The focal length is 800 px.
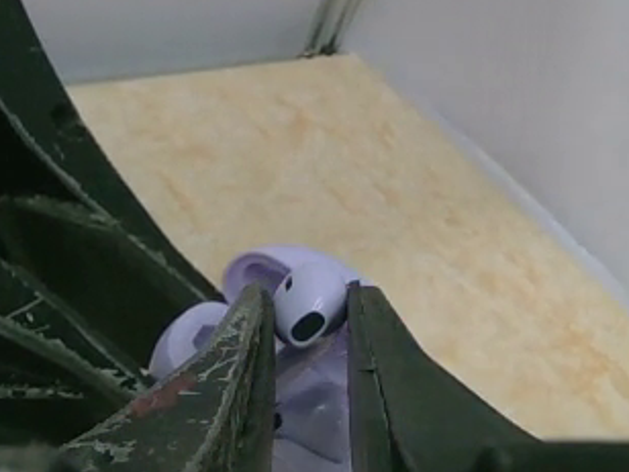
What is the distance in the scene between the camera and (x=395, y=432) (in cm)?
8.2

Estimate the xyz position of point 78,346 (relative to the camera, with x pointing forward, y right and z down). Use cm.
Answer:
(15.9, -4.6, 2.1)

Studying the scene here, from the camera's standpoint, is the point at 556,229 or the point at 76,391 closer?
the point at 76,391

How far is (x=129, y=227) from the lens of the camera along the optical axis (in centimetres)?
17.8

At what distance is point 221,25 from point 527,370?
1.575 ft

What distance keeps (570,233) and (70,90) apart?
48.7 centimetres

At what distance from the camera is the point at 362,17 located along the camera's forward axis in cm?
92.4

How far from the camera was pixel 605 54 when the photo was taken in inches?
27.78

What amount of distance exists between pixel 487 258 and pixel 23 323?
23.76 inches

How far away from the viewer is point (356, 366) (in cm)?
10.9

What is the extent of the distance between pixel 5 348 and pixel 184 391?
0.081m

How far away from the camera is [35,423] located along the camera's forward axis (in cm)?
17.3

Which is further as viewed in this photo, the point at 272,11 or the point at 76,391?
the point at 272,11

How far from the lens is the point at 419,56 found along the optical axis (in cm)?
87.3

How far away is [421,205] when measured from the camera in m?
0.746

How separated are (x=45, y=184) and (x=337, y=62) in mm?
743

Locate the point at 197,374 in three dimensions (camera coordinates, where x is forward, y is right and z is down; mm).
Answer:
(100, -14, 17)

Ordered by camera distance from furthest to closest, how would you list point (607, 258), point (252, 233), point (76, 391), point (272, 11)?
point (272, 11), point (607, 258), point (252, 233), point (76, 391)

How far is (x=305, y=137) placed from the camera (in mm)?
764

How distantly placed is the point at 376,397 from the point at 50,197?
0.372ft

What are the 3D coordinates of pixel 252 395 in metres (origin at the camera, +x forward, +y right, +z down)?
(0.094, -0.007, 0.018)

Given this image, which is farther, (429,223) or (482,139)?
(482,139)

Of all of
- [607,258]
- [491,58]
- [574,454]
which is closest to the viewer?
[574,454]
